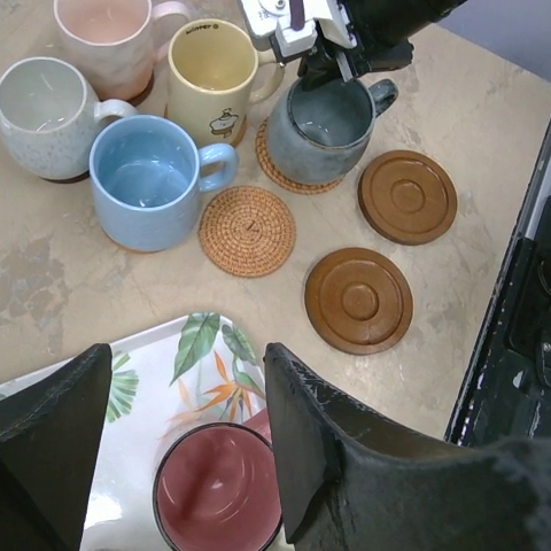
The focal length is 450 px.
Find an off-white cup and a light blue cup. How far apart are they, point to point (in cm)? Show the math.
Off-white cup: at (52, 115), depth ≈ 44.6 cm
Light blue cup: at (146, 163), depth ≈ 45.4 cm
Difference in the image plane ≈ 10.5 cm
Depth difference = 45.4 - 44.6 = 0.8 cm
Total distance = √(difference in the image plane² + depth difference²) = √(10.5² + 0.8²) = 10.5 cm
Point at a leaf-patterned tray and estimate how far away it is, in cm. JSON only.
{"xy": [189, 372], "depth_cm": 41.6}
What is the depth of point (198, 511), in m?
0.30
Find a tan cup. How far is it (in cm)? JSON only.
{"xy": [215, 62], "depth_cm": 44.7}
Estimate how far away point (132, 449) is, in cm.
39.2
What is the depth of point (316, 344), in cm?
44.0
